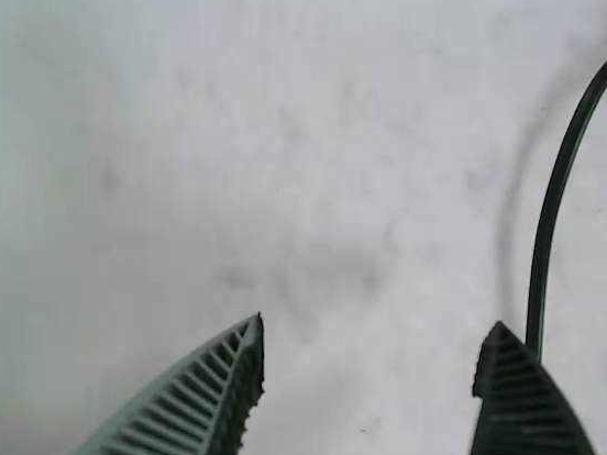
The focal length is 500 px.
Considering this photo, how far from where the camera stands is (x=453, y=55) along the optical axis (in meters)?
0.15

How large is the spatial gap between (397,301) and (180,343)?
0.213 feet

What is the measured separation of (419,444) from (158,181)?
0.352ft

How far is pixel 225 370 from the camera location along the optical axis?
0.341ft

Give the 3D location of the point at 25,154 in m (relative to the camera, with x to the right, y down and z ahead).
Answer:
(-0.085, -0.023, 0.151)

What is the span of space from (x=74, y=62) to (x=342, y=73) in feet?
0.27

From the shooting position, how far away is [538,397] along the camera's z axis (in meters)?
0.09

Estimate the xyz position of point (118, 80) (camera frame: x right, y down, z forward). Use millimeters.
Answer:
(-57, -45, 152)

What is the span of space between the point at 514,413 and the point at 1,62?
168mm

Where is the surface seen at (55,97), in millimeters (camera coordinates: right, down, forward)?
(-76, -40, 152)

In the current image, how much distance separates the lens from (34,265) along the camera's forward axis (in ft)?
0.49

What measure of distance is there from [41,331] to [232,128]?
85 mm

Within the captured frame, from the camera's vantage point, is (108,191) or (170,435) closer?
(170,435)

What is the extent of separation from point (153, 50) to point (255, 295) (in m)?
0.08

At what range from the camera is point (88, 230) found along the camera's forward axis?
150mm

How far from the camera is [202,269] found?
0.15 m

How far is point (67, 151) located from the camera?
15.1 cm

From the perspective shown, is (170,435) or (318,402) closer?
(170,435)

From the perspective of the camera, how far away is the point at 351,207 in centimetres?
14.8

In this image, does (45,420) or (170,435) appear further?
(45,420)

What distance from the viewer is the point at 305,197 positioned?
14.8 centimetres
